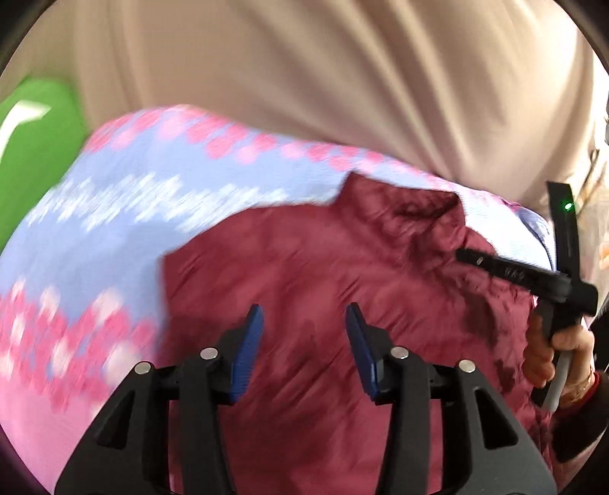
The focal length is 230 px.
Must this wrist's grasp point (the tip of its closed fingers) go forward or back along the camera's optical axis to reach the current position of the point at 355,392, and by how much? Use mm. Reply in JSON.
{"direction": "forward", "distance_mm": 38}

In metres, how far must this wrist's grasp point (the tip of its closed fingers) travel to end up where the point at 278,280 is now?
0.095

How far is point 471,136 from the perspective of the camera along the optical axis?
0.312m

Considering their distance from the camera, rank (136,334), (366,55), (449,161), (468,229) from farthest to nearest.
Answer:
(449,161)
(468,229)
(366,55)
(136,334)

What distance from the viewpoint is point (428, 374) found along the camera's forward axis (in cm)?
6.5

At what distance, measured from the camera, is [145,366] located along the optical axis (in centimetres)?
6.9

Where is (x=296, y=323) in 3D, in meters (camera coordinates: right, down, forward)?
(-0.006, 0.065, 0.203)

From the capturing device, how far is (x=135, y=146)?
0.246 metres

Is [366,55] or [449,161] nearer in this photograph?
[366,55]

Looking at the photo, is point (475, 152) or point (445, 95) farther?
point (475, 152)

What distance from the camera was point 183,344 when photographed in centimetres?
16.9

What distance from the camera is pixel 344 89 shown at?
0.271 meters

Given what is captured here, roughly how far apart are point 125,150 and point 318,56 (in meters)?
0.295

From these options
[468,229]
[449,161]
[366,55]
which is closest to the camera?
[366,55]

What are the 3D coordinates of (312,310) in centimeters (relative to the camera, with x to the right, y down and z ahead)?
(0.8, 5.6, 21.2)

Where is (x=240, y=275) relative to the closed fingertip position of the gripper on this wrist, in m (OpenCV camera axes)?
(-0.059, -0.011, 0.083)

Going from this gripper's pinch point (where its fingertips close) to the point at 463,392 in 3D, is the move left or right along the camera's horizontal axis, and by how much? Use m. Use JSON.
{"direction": "right", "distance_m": 0.056}

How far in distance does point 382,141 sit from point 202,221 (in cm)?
30.2

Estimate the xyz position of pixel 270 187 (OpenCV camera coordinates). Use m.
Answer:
(-0.043, -0.080, 0.293)

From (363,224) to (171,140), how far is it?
28.5 centimetres

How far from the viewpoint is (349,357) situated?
18.9 centimetres

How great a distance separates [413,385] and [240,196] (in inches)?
10.49

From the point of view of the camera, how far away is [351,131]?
33.0cm

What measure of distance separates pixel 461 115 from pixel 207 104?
40.4cm

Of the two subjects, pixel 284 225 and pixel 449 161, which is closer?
pixel 284 225

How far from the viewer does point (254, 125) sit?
31.2 centimetres

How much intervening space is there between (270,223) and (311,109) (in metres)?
0.183
